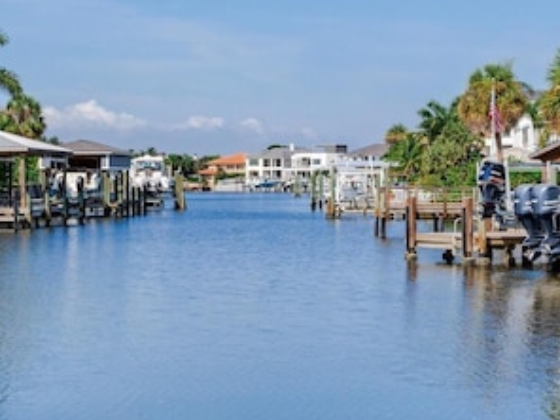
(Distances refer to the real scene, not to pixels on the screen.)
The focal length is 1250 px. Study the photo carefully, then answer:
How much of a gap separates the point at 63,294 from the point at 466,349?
1218 centimetres

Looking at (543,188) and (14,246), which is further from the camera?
(14,246)

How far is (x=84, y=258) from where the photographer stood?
141ft

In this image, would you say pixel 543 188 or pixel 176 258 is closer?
pixel 543 188

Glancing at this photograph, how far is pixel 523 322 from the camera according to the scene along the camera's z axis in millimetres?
24475

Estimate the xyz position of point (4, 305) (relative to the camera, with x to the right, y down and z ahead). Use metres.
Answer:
(-6.01, 2.08, 27.34)

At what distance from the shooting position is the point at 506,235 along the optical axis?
1410 inches

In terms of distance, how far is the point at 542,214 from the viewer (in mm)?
32851

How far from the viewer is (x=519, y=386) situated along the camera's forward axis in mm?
17680

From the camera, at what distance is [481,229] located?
36.4m

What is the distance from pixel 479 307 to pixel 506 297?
1824mm

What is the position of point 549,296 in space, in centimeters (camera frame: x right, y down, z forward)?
(611, 194, 2896)

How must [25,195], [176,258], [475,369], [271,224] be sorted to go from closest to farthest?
[475,369]
[176,258]
[25,195]
[271,224]

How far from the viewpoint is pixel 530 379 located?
18270 millimetres

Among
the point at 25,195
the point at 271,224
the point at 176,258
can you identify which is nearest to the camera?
the point at 176,258

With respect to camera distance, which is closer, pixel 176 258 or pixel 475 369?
pixel 475 369

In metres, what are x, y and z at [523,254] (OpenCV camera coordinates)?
(6.85, 1.23, 35.85)

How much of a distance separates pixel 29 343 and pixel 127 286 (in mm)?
11307

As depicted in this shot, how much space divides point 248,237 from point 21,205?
1125 centimetres

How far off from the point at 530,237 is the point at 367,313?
27.8ft

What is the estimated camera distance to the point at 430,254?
139 feet

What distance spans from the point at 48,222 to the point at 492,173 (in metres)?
32.4

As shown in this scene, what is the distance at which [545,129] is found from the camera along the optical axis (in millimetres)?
77919
